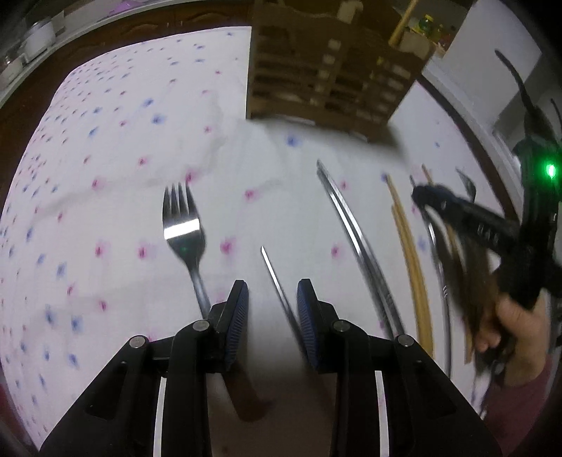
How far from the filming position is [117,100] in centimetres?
18.0

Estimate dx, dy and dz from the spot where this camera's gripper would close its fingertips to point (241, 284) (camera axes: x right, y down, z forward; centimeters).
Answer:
(-1.6, -0.4, -1.0)

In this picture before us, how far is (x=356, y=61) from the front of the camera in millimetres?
123

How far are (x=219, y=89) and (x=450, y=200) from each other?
260 millimetres

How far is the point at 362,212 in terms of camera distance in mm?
164

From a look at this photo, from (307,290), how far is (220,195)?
0.289ft

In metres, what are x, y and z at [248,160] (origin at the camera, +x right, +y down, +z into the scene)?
(-0.018, -0.056, 0.165)

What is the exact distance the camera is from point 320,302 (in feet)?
0.32

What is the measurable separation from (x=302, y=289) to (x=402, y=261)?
9.9cm

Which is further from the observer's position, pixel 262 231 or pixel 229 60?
pixel 229 60

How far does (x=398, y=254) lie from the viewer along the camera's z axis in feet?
0.51

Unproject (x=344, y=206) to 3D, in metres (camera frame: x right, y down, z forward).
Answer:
(0.058, -0.019, 0.163)

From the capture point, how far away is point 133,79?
201 millimetres

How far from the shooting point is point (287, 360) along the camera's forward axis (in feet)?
0.38

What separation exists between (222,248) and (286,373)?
0.291 feet

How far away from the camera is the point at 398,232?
163 millimetres

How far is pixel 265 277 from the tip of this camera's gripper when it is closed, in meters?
0.007

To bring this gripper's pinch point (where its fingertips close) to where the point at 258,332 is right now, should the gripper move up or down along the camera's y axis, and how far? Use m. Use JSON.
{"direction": "down", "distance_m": 0.025}

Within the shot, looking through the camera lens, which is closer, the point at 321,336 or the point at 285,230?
the point at 321,336

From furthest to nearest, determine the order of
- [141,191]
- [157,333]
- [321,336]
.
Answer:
[141,191]
[157,333]
[321,336]

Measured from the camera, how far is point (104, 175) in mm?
140

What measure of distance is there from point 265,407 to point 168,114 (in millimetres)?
256

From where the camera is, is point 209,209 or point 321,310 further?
point 209,209

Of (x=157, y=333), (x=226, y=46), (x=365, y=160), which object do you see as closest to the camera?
(x=157, y=333)

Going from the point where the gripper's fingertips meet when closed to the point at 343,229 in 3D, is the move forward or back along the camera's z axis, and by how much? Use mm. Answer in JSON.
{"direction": "forward", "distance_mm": 24}

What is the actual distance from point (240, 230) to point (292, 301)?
0.186ft

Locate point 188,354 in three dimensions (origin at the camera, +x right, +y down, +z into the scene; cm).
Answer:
(-2.7, 4.1, 6.0)
